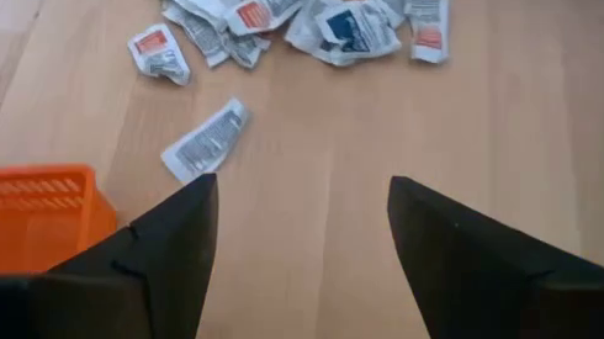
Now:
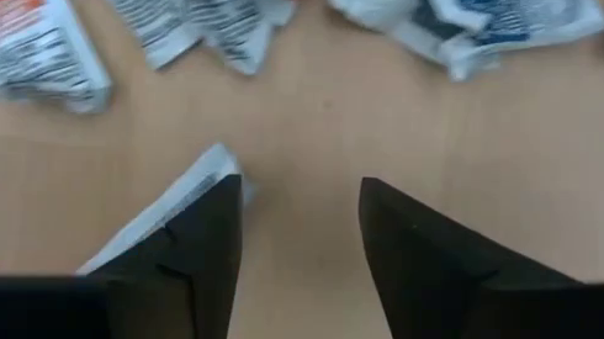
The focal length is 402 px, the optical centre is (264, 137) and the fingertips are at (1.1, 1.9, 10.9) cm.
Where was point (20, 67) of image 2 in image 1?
[156, 61]
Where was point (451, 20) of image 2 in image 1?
[330, 41]
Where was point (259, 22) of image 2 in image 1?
[255, 48]
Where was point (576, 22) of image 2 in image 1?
[389, 45]
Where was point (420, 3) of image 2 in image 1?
[322, 39]
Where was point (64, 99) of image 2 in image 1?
[172, 76]
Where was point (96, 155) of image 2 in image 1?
[182, 102]
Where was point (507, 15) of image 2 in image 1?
[360, 43]
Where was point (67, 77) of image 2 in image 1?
[174, 66]
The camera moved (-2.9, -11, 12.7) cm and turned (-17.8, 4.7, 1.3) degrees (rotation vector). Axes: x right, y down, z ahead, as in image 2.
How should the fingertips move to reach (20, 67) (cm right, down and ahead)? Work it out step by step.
Match in image 1: (156, 61)
Lens distortion: small
Without the rotation = (156, 61) rotated by (17.8, -4.7, -1.3) degrees = (101, -82)
Disparity in y = -82 - 67 = -149 px
Pixels from centre = -82 - 137 = -219 px
Depth = (focal length × move down - pixels from centre × move ahead) / disparity = (402 × (-11) - (-219) × 12.7) / (-149) = (-4422 - (-2781.3)) / (-149) = -1640.7 / (-149) = 11.0 cm
Right of the camera = (x - centre x) × depth / focal length = (20 - 264) × 11.0 / 402 = -6.7 cm
Down from the camera = (y - centre y) × depth / focal length = (67 - 137) × 11.0 / 402 = -1.9 cm
From the fingertips = (right, down, depth) - fingertips = (-6.7, -1.9, 11.0) - (1.1, 1.9, 10.9) = (-7.8, -3.8, 0.1) cm
Between the fingers? no
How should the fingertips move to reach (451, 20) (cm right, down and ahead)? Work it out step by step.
Match in image 1: (330, 41)
Lens distortion: small
Without the rotation = (330, 41) rotated by (17.8, -4.7, -1.3) degrees = (299, -106)
Disparity in x = 299 - 451 = -152 px
Pixels from centre = 299 - 264 = 35 px
Depth = (focal length × move right - pixels from centre × move ahead) / disparity = (402 × (-2.9) - 35 × 12.7) / (-152) = (-1165.8 - 444.5) / (-152) = -1610.3 / (-152) = 10.6 cm
Right of the camera = (x - centre x) × depth / focal length = (451 - 264) × 10.6 / 402 = 4.9 cm
Down from the camera = (y - centre y) × depth / focal length = (20 - 137) × 10.6 / 402 = -3.1 cm
From the fingertips = (right, down, depth) - fingertips = (4.9, -3.1, 10.6) - (1.1, 1.9, 10.9) = (3.8, -5.0, -0.3) cm
Between the fingers? no
